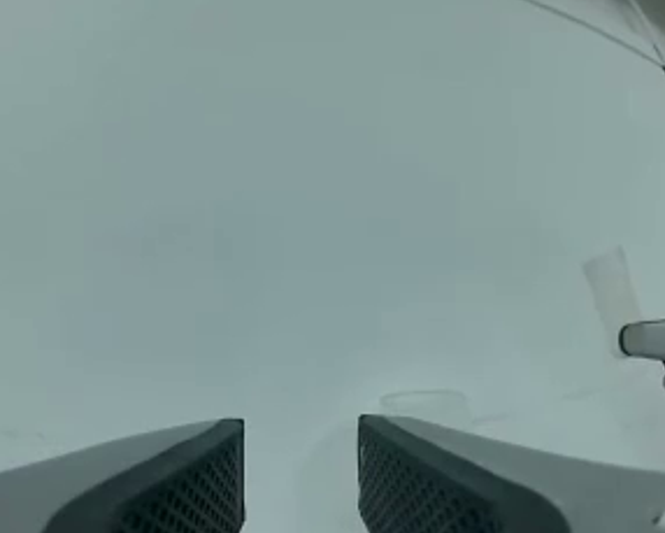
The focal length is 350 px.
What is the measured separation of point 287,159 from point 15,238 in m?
0.479

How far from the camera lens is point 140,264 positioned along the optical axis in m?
0.488

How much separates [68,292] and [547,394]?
0.841 metres

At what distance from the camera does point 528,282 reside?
636mm

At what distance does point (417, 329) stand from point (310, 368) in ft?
0.605

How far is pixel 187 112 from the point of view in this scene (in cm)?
55.3

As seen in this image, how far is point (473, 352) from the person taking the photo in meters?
0.580

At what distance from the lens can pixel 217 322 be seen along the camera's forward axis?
0.498m

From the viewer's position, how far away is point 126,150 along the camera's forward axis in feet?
1.691

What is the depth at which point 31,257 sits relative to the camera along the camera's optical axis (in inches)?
17.56

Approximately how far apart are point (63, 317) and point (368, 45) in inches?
30.61

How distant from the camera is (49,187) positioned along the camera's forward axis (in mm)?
473

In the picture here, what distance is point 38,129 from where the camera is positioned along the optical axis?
1.584ft

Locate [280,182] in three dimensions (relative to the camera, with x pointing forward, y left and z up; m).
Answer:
(0.565, 0.086, 0.139)

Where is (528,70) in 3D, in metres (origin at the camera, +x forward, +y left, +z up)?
(0.787, -0.526, 0.505)

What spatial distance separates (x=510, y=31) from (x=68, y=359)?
125.8 cm

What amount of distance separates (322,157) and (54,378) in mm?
559

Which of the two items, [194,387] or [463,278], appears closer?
[194,387]

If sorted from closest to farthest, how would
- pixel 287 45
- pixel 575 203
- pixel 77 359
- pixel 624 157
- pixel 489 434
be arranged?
pixel 77 359, pixel 489 434, pixel 287 45, pixel 575 203, pixel 624 157

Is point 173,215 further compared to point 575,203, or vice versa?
point 575,203

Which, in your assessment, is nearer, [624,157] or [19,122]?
[19,122]

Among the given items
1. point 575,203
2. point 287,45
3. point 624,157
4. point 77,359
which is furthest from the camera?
point 624,157

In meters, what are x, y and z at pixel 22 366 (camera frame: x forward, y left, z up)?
(0.414, 0.465, -0.161)
